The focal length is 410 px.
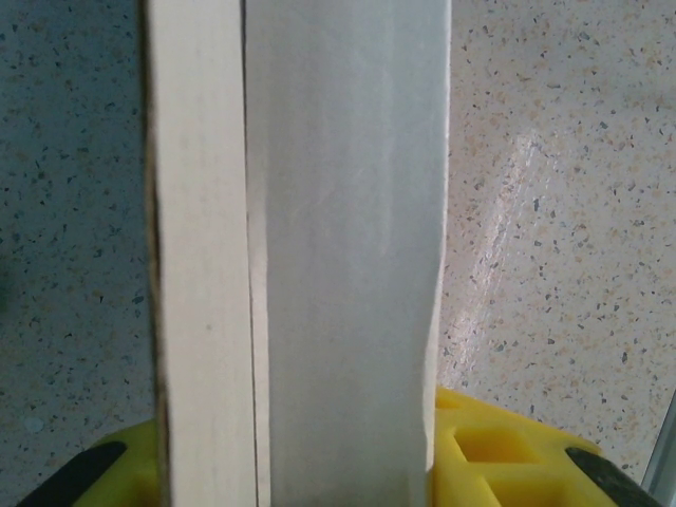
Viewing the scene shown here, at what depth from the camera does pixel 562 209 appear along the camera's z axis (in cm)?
19.0

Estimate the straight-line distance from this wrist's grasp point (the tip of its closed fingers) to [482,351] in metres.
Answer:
0.119

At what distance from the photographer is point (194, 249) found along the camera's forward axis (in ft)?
0.156

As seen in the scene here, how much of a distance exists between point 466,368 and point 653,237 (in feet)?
0.357

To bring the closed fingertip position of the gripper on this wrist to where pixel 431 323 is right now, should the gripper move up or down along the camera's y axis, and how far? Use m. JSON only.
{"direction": "up", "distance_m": 0.024}

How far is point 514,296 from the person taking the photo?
19.1 cm

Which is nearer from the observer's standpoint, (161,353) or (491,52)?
(161,353)

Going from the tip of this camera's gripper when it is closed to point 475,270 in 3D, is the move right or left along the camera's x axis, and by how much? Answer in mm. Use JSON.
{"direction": "right", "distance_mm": 62}

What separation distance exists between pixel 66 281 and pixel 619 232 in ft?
0.831

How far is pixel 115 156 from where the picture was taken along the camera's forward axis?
17.7cm

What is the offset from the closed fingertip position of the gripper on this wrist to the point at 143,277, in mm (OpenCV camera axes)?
(-87, -24, 87)

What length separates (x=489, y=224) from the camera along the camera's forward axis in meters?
0.188

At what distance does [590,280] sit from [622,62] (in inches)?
4.01

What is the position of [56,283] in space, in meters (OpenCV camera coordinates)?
(-0.123, 0.013, 0.178)

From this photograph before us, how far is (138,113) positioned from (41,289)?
8.8cm

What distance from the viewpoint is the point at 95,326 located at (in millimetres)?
180

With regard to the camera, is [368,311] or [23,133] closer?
[368,311]

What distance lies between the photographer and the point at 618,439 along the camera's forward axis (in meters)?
0.198

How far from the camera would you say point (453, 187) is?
7.34 inches

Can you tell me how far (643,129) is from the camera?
190 mm

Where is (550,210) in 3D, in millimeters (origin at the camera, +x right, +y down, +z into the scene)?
(99, -20, 190)

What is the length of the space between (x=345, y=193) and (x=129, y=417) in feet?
0.582

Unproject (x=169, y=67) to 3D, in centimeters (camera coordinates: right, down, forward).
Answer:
(-1.9, -2.0, 4.5)

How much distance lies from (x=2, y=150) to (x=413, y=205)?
0.643ft

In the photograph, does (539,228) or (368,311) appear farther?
(539,228)
